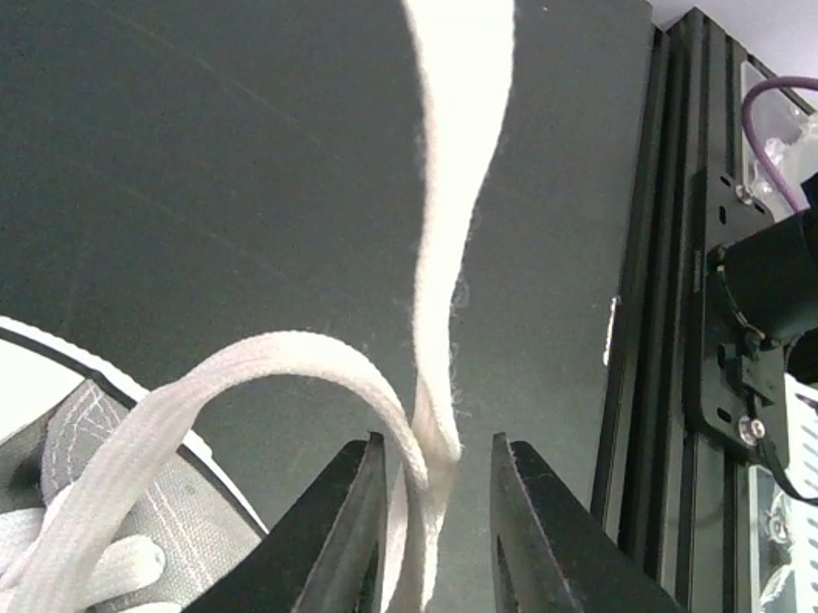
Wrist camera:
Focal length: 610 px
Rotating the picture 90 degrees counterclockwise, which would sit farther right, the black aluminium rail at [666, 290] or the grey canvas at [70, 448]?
The grey canvas.
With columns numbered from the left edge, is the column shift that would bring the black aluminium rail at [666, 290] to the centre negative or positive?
Negative.
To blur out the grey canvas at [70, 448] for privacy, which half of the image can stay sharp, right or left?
Right.
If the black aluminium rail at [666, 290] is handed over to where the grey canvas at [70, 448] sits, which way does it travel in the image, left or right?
Left.
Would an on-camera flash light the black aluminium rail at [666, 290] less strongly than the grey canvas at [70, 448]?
Yes.
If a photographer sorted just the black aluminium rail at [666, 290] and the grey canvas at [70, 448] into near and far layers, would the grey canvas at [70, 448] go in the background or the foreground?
The foreground.
